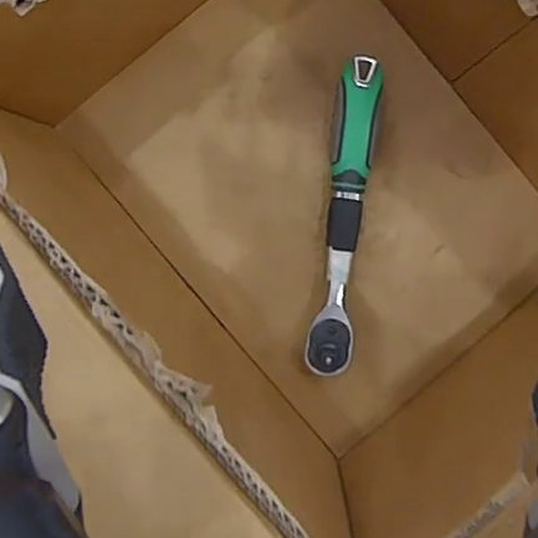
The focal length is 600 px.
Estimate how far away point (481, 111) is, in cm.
38.7
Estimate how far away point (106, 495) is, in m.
0.221
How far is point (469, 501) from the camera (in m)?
0.260
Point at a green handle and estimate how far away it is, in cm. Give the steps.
Location: (357, 111)
Edge pixels: (347, 189), (363, 56)
Apparent size = √((363 - 347)² + (189 - 56)²) = 134 px
Physical size ≈ 8.3 cm
Depth = focal length × physical size / apparent size = 600 × 8.3 / 134 = 37.2 cm
